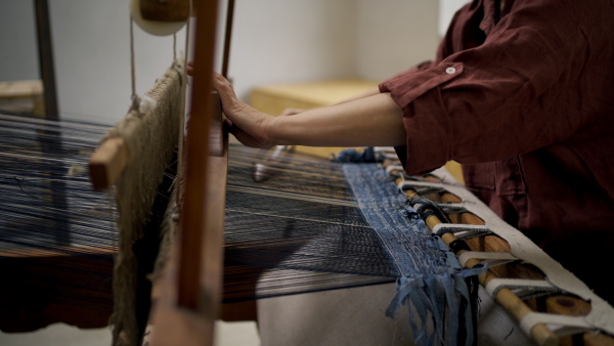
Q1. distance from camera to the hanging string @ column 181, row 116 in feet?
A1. 4.6 feet

